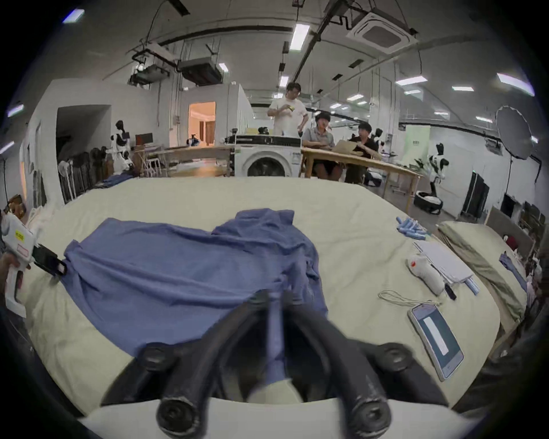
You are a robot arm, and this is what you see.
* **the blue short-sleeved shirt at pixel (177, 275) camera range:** 24 cm
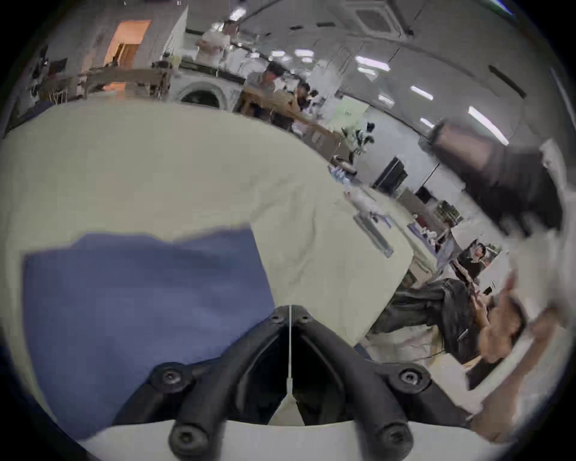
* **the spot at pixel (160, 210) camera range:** 18 cm
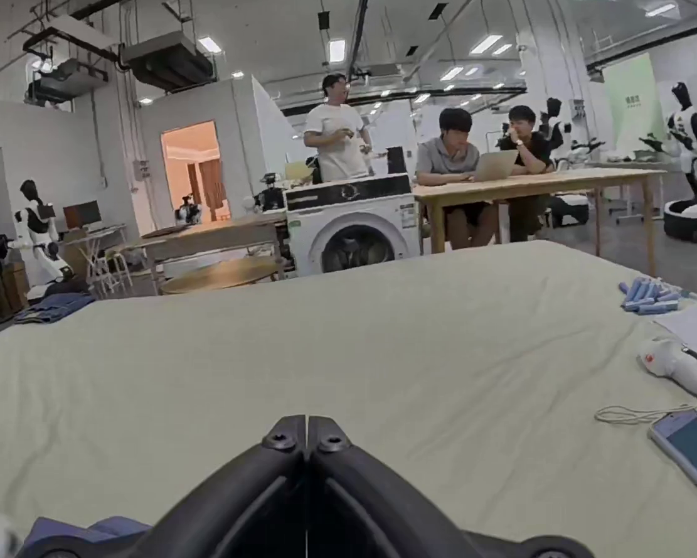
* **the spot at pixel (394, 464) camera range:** 35 cm
